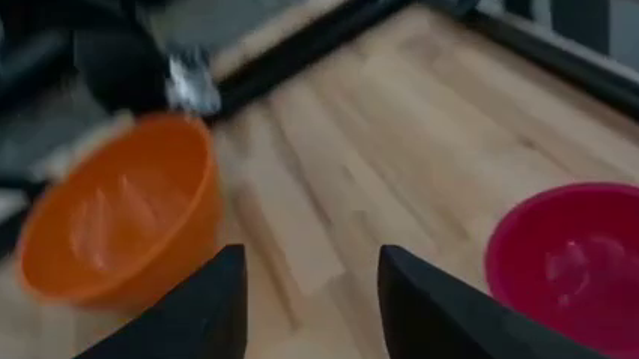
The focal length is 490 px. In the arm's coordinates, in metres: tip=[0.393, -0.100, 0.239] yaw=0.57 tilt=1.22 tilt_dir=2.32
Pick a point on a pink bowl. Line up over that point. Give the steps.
Pink bowl: pixel (615, 268)
Where the gripper would land: below the image
Offset right in the image ≈ 0.122 m
Offset up in the image ≈ 0.118 m
Image right, in the arm's axes = (cos(yaw), sin(yaw)) = (cos(0.57), sin(0.57)) = (0.842, 0.540)
Image up, in the arm's axes = (-sin(yaw), cos(yaw)) = (-0.540, 0.842)
Move = offset right × image right + offset up × image up = 0.122 × (0.842, 0.540) + 0.118 × (-0.540, 0.842) = (0.039, 0.165) m
New position = tip + move = (0.393, -0.100) + (0.039, 0.165) = (0.432, 0.065) m
Length of the move = √(0.039² + 0.165²) = 0.170 m
Already lined up (within 0.02 m)? 0.170 ≥ 0.02, so no
